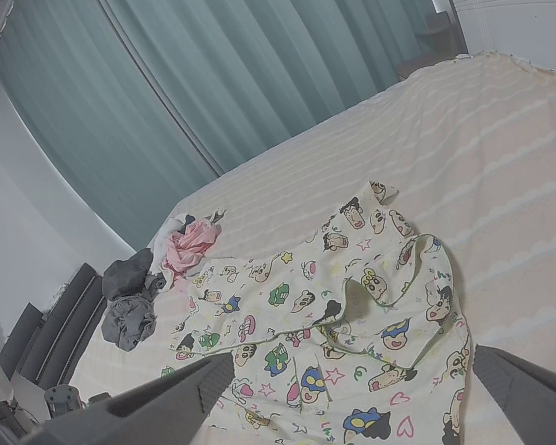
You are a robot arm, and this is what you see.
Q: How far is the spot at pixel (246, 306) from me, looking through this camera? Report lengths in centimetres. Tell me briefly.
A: The depth is 51.0 cm.
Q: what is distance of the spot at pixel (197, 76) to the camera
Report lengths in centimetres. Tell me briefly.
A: Maybe 152.0 cm.
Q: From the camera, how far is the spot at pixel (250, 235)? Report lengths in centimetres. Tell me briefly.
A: About 76.6 cm.
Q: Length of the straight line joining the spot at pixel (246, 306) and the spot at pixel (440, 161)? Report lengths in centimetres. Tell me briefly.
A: My estimate is 47.6 cm.
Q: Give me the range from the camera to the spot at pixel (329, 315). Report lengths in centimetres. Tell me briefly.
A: 36.5 cm.
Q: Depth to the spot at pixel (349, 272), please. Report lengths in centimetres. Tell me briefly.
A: About 39.3 cm from the camera.
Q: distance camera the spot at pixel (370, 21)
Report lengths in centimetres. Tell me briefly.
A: 117.1 cm, roughly.
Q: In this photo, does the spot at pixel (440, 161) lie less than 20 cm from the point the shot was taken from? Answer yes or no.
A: no
